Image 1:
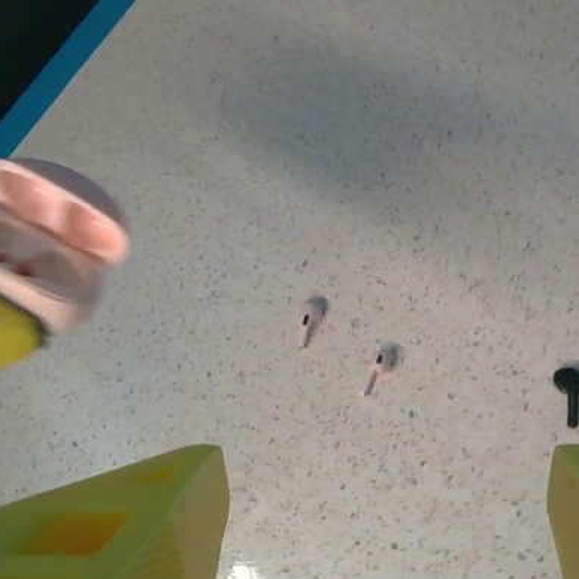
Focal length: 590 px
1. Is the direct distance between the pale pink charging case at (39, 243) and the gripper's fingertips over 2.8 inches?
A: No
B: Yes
B
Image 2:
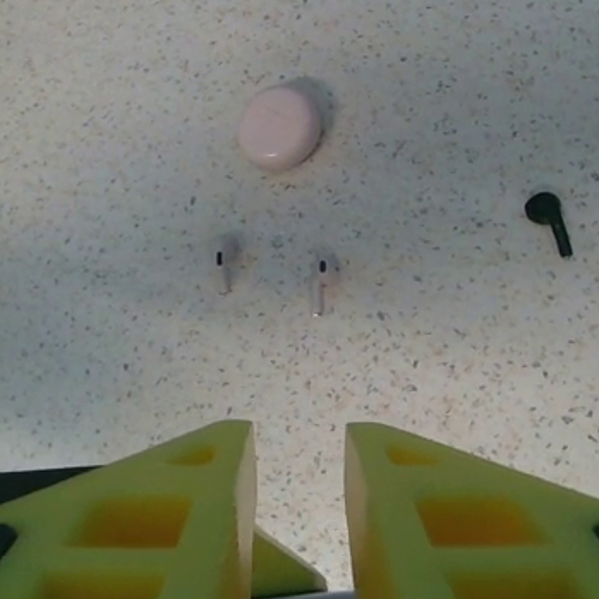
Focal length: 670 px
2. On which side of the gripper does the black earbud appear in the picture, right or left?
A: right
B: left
A
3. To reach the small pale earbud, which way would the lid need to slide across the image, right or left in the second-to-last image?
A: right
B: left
A
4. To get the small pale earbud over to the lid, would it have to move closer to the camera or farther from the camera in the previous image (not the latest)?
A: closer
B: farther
A
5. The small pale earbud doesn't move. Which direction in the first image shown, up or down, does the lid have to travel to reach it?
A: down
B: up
A
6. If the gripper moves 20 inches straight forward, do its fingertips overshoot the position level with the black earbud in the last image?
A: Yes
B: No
A
